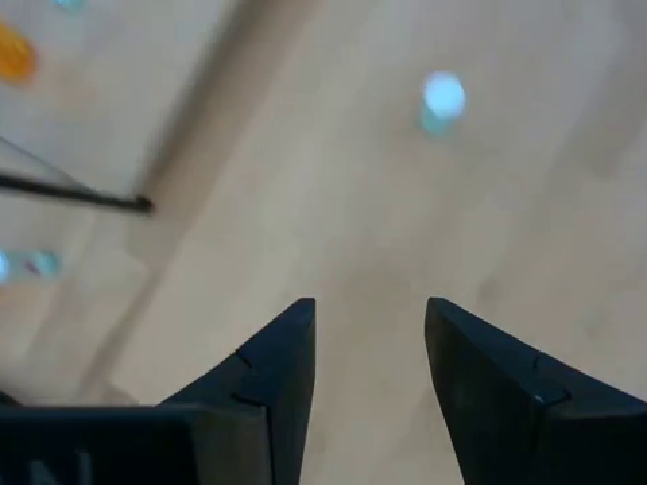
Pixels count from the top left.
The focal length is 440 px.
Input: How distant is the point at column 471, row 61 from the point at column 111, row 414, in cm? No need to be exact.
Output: Somewhere around 39 cm.
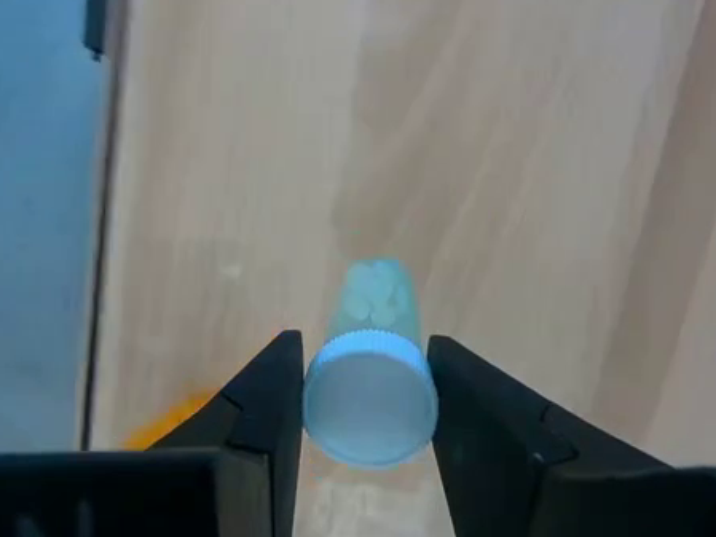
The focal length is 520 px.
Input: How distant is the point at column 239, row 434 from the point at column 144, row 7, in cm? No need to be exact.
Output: Somewhere around 19 cm.
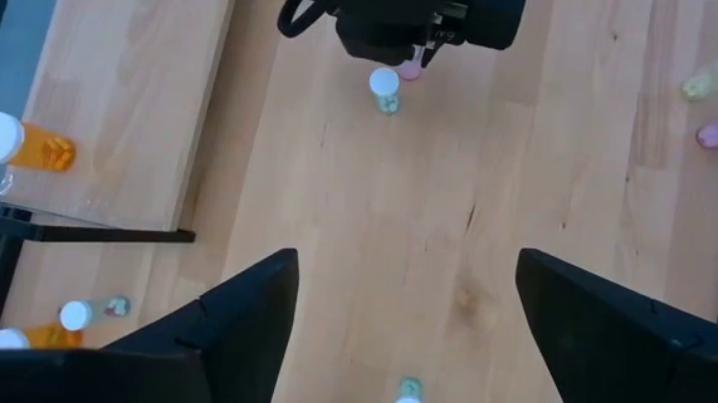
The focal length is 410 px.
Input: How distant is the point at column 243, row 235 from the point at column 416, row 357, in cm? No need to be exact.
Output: Somewhere around 22 cm.
